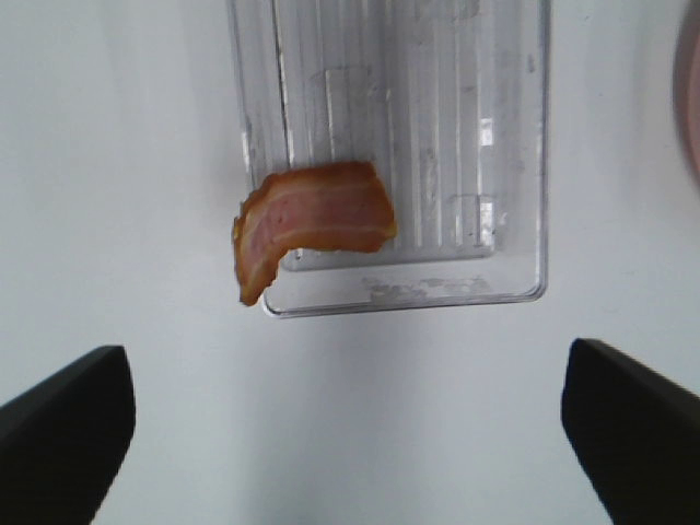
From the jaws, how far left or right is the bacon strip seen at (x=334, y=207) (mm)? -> That's 5 mm left.
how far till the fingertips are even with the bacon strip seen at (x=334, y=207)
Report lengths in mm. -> Roughly 167 mm ahead of the tips.
